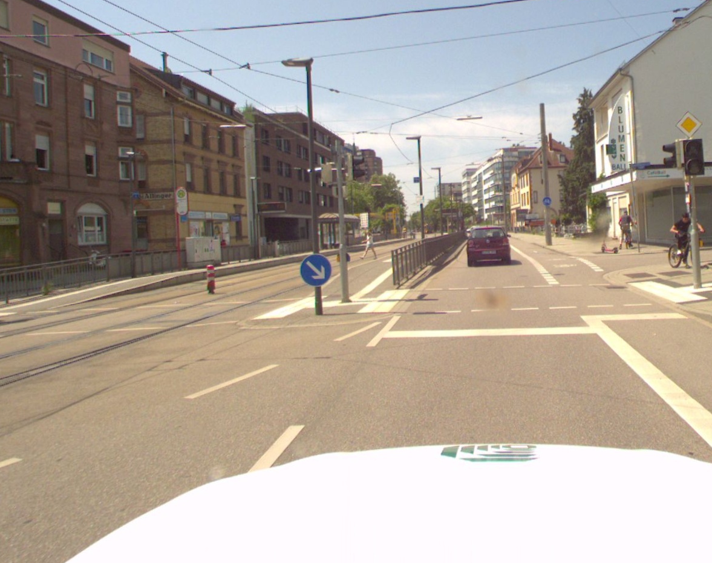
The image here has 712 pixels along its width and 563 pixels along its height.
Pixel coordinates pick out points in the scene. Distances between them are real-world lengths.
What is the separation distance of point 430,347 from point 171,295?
1368 centimetres

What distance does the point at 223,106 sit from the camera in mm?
57104

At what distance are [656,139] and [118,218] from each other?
3341cm

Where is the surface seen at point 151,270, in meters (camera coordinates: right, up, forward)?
(-7.76, 0.53, 25.81)

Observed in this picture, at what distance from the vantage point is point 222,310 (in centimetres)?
1411

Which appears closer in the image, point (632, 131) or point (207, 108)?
point (632, 131)

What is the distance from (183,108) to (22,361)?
43.2m

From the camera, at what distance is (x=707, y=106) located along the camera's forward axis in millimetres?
28555

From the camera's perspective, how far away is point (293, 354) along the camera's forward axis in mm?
7808

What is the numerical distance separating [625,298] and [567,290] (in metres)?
2.01

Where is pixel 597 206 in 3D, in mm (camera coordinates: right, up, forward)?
(17399, 5178, 39178)

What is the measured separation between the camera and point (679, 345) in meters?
6.62

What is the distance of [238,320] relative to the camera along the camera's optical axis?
11.8 m

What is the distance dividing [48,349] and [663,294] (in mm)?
10875

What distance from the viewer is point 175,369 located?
7617 mm

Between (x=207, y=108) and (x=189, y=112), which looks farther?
(x=207, y=108)

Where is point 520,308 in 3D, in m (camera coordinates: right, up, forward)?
(3.06, -0.50, 10.45)

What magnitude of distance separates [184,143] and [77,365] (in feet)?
144

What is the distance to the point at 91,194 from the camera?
126 feet

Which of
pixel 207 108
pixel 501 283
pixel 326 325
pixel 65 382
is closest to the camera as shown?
pixel 65 382

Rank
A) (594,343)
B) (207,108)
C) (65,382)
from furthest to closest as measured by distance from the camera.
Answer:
(207,108) → (65,382) → (594,343)

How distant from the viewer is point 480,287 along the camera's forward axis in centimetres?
1449

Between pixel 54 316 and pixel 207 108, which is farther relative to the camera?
pixel 207 108
